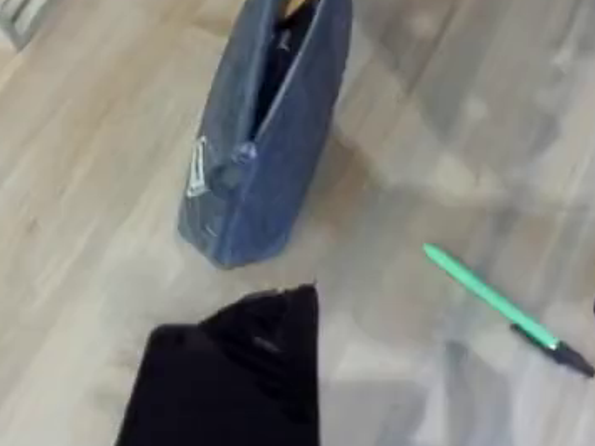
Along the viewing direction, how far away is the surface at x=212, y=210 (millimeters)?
~384 millimeters
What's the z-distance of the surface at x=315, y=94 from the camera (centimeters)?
~38.7 centimeters
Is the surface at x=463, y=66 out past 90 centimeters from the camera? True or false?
False
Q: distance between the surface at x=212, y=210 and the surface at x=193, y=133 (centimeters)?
~10.2 centimeters
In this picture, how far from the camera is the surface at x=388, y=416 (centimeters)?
~40.1 centimeters
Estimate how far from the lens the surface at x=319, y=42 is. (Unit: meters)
~0.384 meters
